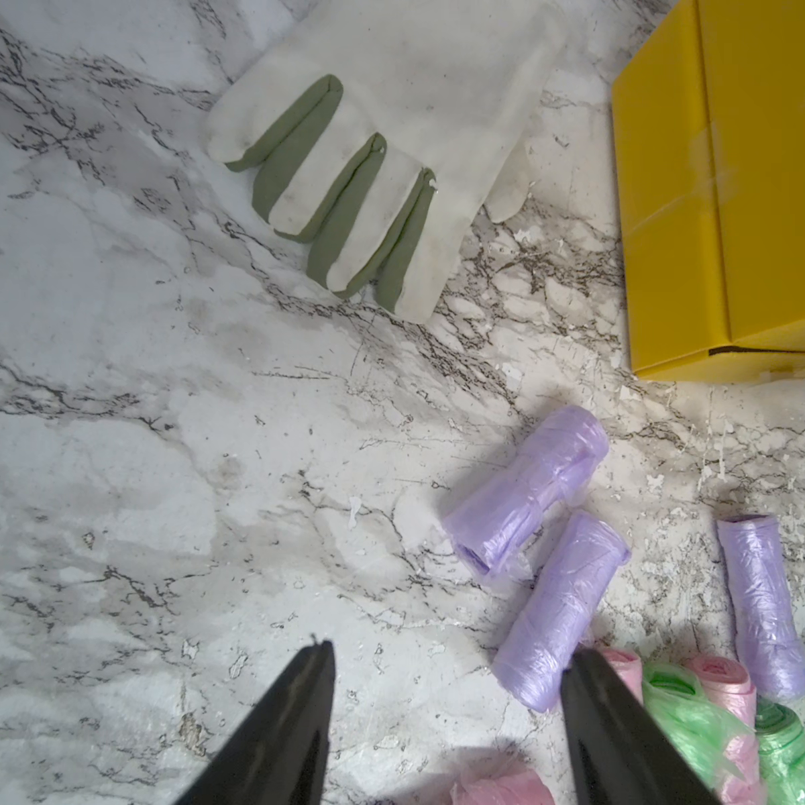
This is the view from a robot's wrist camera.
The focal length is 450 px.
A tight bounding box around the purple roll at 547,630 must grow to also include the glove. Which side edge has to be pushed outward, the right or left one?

left

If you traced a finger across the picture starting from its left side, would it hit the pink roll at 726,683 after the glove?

yes

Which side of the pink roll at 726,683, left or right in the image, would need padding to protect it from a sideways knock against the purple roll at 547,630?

left

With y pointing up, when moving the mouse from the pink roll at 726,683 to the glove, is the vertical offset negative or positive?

positive

